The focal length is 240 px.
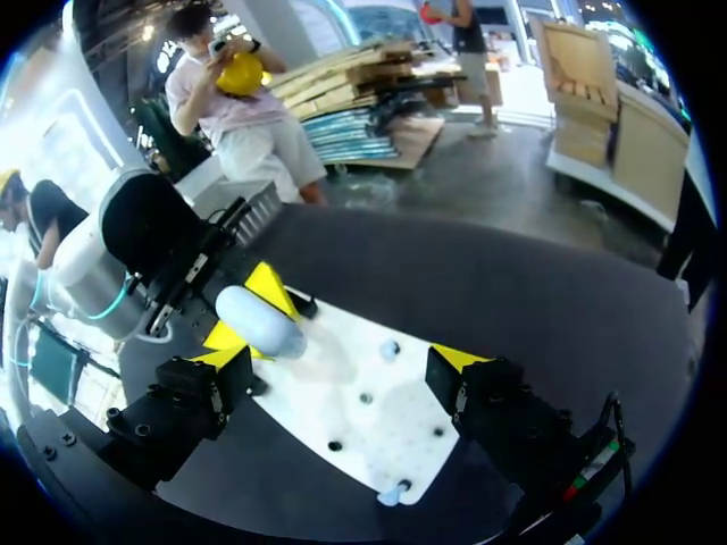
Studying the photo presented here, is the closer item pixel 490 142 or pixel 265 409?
pixel 265 409

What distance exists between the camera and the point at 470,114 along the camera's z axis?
1.949 meters

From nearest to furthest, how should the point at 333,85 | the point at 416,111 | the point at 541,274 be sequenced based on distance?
the point at 541,274 → the point at 333,85 → the point at 416,111

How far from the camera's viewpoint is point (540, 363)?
168mm

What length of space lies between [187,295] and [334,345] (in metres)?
0.169

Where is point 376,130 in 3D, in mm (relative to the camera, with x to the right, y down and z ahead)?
(198, -985, 1552)

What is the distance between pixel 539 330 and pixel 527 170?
1630 millimetres

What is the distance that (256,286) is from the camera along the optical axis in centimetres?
14.6

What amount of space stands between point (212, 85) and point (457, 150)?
1761mm

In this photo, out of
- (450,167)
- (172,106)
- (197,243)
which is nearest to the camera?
(197,243)

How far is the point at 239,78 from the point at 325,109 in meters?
0.946

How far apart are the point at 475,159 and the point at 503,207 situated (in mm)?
589

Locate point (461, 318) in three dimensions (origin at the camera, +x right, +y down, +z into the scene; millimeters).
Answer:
(121, 58, 236)

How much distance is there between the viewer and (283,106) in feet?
2.759

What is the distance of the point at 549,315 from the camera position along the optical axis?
0.625 ft

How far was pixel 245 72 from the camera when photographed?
621 millimetres

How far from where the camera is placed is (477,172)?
140.6 cm

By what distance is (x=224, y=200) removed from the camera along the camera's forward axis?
68.9 cm

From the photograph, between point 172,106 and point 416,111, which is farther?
point 416,111

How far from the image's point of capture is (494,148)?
1510 millimetres

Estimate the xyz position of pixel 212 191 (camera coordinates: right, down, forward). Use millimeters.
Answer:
(-434, -235, 653)

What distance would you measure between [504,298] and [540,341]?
66mm

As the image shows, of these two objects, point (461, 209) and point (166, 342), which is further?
point (461, 209)
